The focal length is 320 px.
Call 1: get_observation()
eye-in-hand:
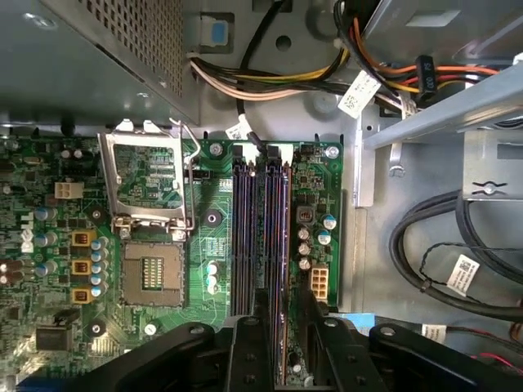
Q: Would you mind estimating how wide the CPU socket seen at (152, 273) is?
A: Around 39 millimetres.
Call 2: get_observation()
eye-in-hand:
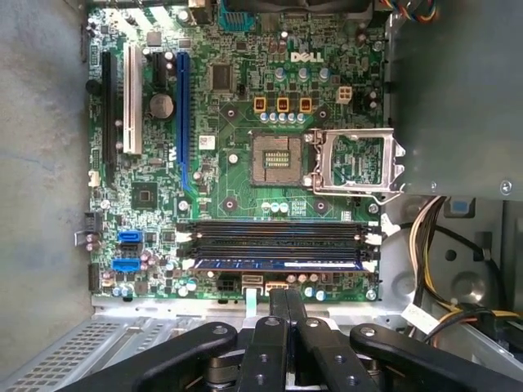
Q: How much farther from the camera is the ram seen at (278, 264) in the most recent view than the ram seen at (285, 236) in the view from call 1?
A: 60 millimetres.
